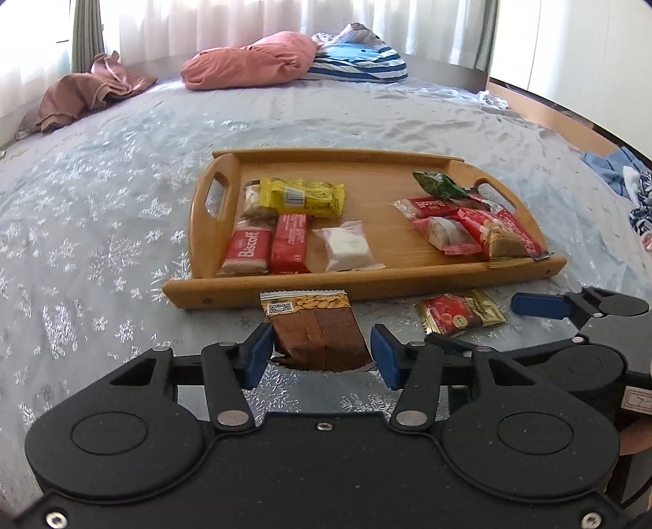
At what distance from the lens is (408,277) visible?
0.217 metres

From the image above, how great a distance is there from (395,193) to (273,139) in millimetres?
242

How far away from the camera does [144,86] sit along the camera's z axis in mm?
1062

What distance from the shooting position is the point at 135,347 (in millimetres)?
170

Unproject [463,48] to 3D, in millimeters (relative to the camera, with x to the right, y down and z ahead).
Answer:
(816, -1232, 1344)

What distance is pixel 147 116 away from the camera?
2.004 ft

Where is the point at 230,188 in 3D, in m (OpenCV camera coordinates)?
(-0.102, -0.074, 0.314)

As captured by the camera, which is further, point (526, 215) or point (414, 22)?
point (414, 22)

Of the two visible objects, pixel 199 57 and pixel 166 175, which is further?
pixel 199 57

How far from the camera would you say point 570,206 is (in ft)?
1.315

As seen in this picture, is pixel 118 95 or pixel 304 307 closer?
pixel 304 307

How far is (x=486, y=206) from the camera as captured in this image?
31.5 cm

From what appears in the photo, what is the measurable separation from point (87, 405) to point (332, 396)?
138 mm

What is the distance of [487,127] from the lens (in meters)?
0.743

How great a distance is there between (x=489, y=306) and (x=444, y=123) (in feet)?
2.062

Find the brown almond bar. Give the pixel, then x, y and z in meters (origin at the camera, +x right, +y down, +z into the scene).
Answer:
[316,332], at (-0.005, 0.039, 0.152)

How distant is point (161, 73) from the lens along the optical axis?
1.258 metres

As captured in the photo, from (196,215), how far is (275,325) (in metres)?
0.135
